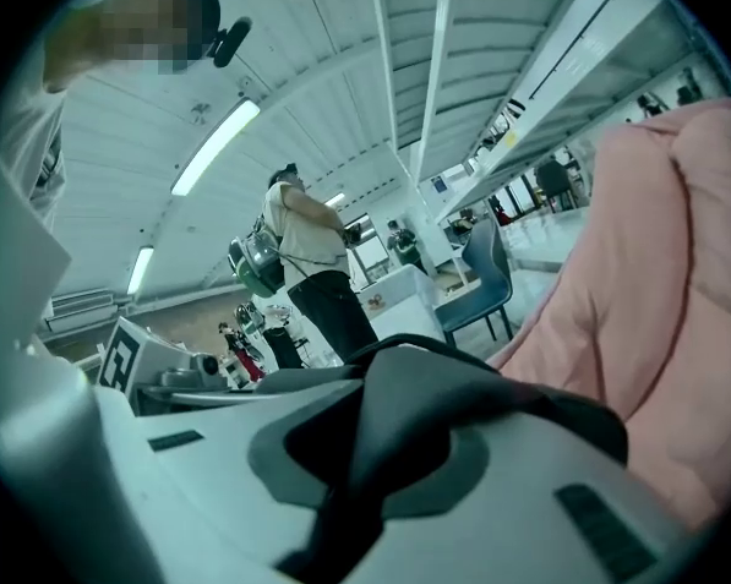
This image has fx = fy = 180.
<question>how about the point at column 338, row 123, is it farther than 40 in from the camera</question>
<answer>Yes.</answer>
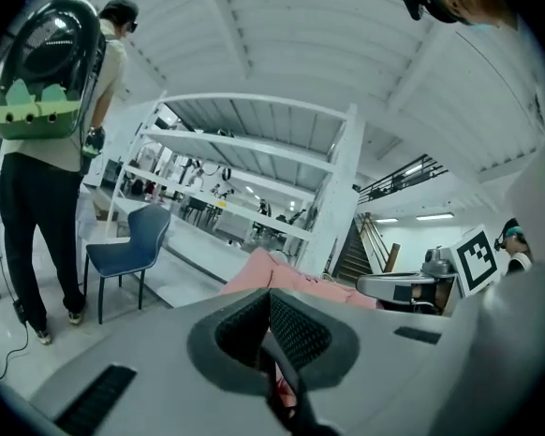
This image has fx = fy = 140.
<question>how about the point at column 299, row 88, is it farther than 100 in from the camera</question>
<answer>No.</answer>
